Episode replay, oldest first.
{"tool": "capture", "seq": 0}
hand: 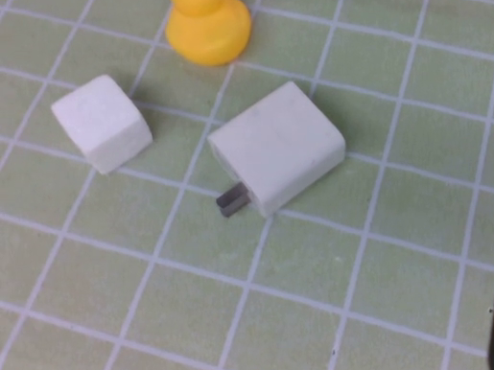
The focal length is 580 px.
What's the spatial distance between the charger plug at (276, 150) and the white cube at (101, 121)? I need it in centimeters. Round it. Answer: 9
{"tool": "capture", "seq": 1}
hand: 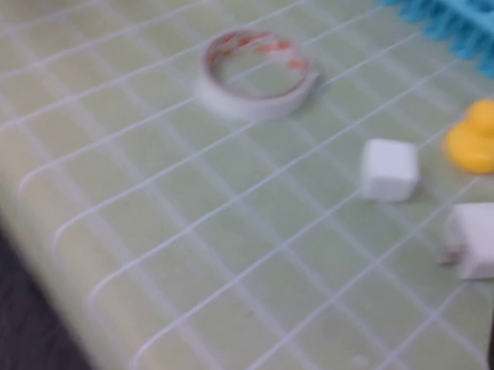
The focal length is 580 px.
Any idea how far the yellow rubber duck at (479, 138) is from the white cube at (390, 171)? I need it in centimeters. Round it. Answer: 9
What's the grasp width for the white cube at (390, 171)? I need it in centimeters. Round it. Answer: 4
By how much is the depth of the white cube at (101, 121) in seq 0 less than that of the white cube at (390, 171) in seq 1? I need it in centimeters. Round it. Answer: 11
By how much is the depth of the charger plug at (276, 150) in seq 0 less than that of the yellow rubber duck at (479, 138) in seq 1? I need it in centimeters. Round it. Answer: 16
